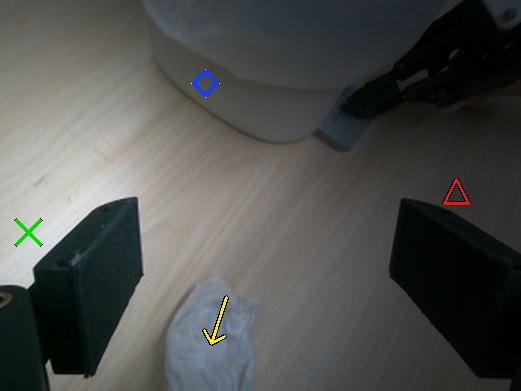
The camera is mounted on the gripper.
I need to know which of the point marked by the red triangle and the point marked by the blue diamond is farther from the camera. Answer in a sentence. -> The point marked by the red triangle is farther.
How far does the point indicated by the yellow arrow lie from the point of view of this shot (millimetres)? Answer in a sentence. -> It's roughly 202 millimeters from the lens.
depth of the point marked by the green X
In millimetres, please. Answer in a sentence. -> The point marked by the green X sits about 223 millimeters away.
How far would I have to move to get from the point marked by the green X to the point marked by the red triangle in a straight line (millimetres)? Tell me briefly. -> Approximately 341 millimeters.
